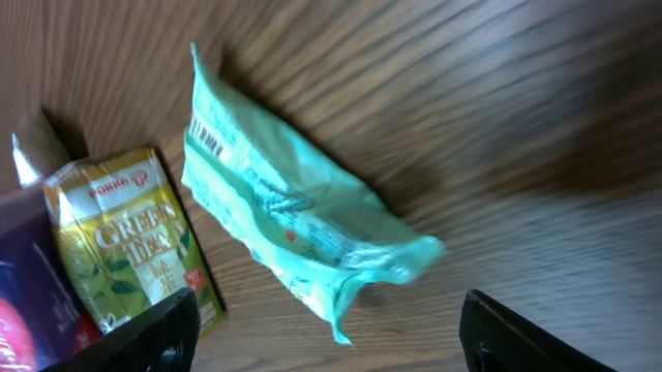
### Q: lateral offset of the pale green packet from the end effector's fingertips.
It's 0.5 cm left.

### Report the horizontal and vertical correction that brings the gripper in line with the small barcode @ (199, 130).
Needs 5.5 cm left and 3.3 cm up to point at the small barcode @ (199, 130).

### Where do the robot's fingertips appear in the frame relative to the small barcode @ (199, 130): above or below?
In the frame, the robot's fingertips are below the small barcode @ (199, 130).

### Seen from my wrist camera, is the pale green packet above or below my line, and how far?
Nudge it 0.8 cm up.

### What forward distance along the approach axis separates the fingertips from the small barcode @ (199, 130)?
6.5 cm in the pointing direction.

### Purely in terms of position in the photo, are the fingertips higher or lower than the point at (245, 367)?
In the photo, the fingertips appear higher than the point at (245, 367).

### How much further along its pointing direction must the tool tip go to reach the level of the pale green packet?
3.2 cm in the pointing direction.

